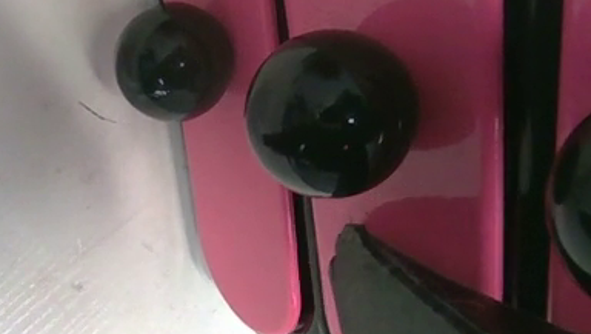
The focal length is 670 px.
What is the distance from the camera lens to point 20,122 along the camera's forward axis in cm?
18.1

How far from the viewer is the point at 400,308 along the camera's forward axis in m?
0.112

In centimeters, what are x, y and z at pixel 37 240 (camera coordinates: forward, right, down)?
(19.4, -7.9, 2.3)

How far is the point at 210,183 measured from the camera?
19.7 cm

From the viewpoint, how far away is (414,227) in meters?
0.135

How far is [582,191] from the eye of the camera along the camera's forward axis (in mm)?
80

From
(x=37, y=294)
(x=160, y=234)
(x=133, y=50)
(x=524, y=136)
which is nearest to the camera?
(x=524, y=136)

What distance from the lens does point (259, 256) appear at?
0.620 ft

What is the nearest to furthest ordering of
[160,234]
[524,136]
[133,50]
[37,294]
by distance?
[524,136] < [133,50] < [37,294] < [160,234]

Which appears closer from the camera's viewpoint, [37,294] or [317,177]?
[317,177]

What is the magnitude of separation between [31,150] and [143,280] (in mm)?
64

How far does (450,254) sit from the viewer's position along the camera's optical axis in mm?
131

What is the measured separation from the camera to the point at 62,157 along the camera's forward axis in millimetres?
192

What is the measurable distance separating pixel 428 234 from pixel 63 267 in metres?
0.121

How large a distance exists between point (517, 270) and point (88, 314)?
14.3 cm

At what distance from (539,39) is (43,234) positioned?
15.0cm

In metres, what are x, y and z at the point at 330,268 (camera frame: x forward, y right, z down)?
(0.158, 0.007, 0.023)

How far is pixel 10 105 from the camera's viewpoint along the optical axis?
178mm

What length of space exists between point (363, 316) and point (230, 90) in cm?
6.9

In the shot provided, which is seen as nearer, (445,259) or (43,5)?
(445,259)

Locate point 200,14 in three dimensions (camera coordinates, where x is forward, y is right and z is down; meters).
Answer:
(0.163, -0.024, -0.038)

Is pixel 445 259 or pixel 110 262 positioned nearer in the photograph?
pixel 445 259
